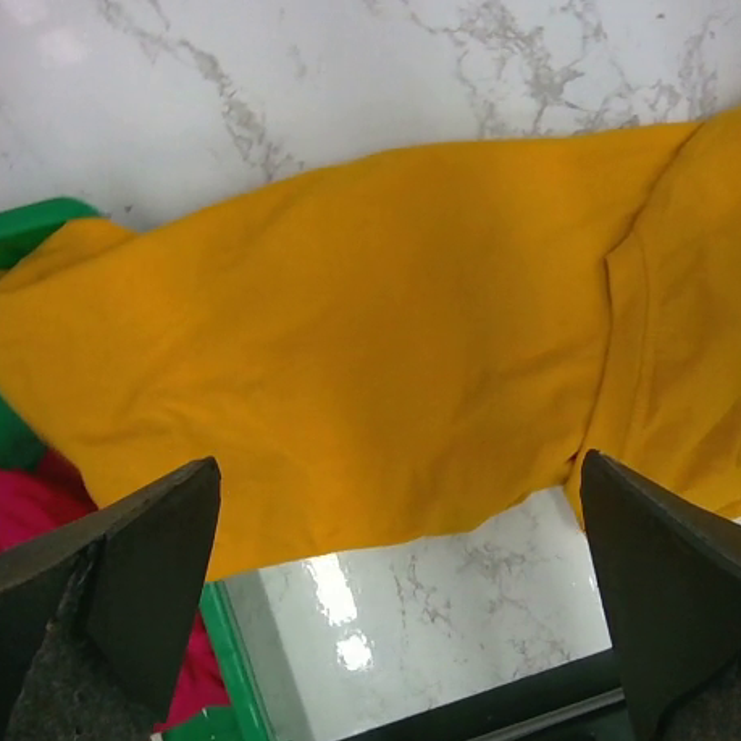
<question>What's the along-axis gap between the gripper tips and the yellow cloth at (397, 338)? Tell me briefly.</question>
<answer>Estimated 16.7 cm.</answer>
